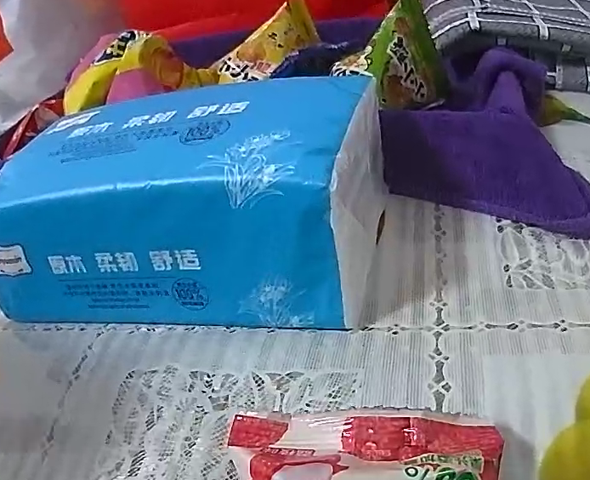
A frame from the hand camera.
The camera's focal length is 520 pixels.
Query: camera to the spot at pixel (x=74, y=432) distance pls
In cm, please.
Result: 15.1
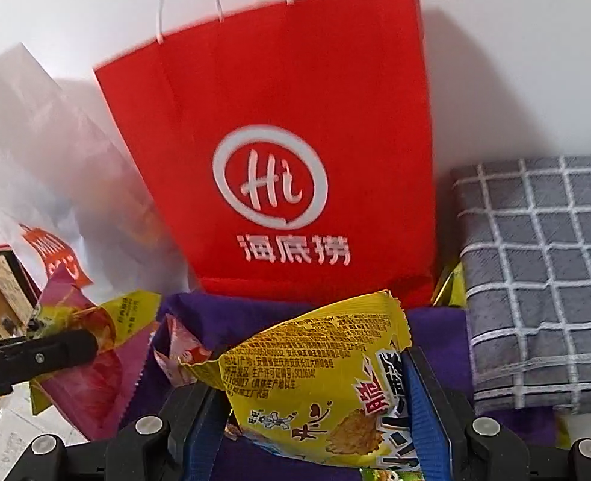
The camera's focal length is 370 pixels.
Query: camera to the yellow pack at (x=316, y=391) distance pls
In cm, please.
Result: 9.2
